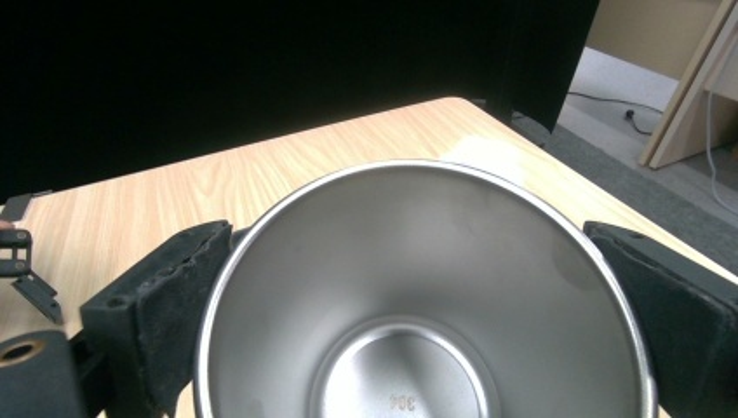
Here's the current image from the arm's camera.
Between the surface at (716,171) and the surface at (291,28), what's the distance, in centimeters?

166.4 centimetres

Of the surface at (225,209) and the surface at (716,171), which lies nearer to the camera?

the surface at (225,209)

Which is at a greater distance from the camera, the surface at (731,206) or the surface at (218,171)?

the surface at (731,206)

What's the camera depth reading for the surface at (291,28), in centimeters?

82.7 centimetres

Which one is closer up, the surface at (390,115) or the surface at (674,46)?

the surface at (390,115)

